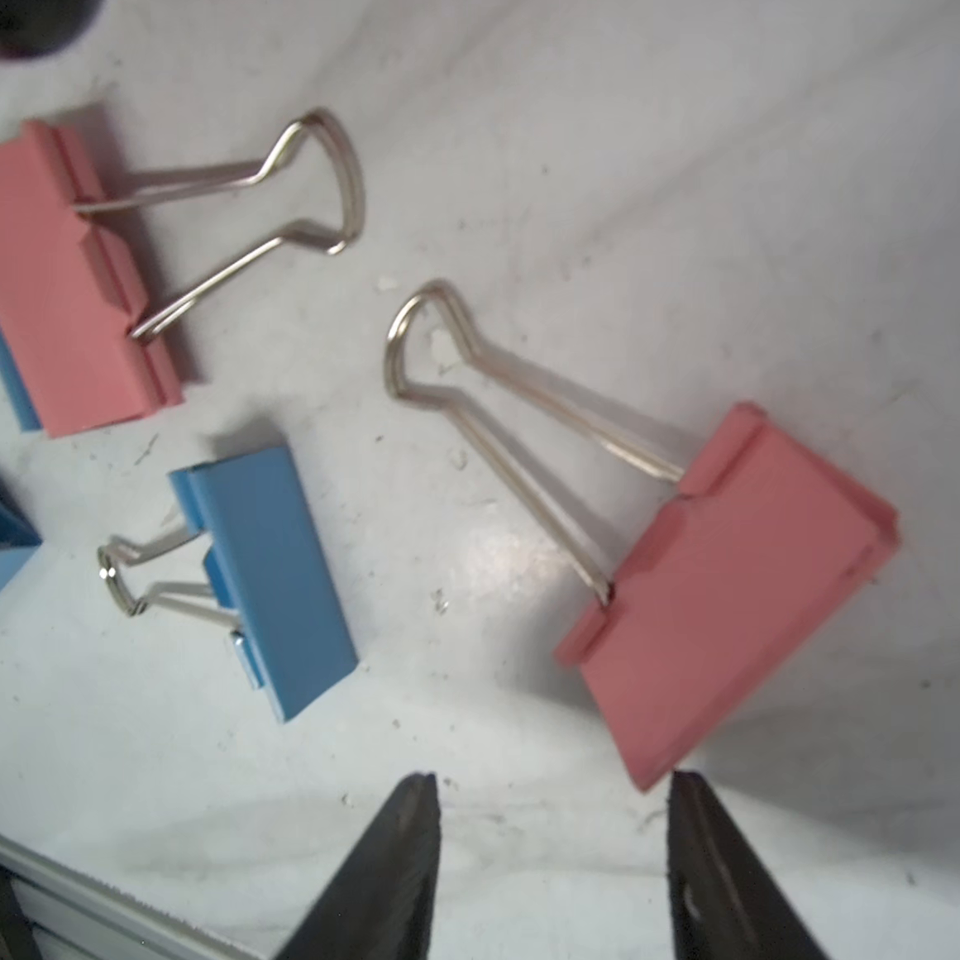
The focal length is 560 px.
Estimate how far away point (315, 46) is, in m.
0.086
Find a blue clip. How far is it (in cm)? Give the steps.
Position in the image: (240, 495)
Endpoints: (227, 459), (317, 697)
Apparent span = √((317 − 227)² + (697 − 459)²) = 254 px
Physical span ≈ 4.9 cm
Distance = focal length × physical span / apparent span = 560 × 4.9 / 254 = 10.8 cm
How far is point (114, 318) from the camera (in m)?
0.107
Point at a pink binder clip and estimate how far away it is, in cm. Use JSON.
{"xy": [53, 282], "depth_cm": 10.6}
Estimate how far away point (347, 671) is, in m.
0.121
